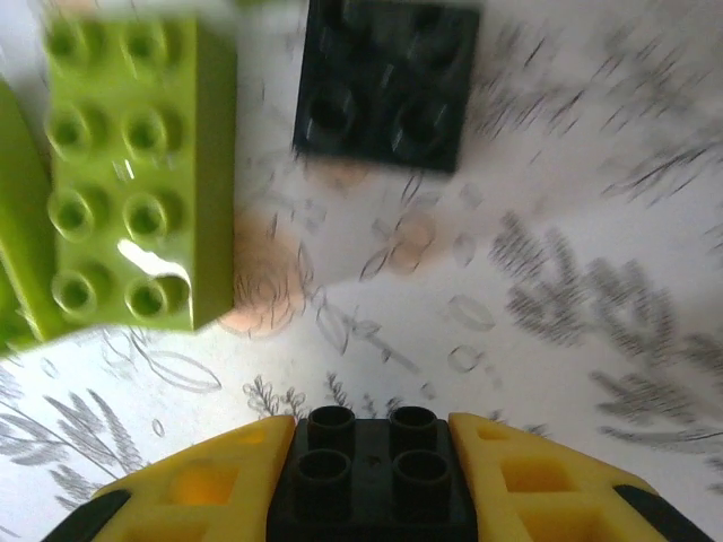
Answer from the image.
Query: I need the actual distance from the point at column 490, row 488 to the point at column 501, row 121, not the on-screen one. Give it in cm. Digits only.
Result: 7.3
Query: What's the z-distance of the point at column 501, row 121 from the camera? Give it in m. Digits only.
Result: 0.097
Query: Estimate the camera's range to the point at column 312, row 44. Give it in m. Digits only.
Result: 0.080
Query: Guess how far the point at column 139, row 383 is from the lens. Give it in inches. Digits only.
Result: 4.6
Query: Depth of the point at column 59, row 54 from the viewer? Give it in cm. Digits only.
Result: 8.4
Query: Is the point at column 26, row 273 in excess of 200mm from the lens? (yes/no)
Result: no
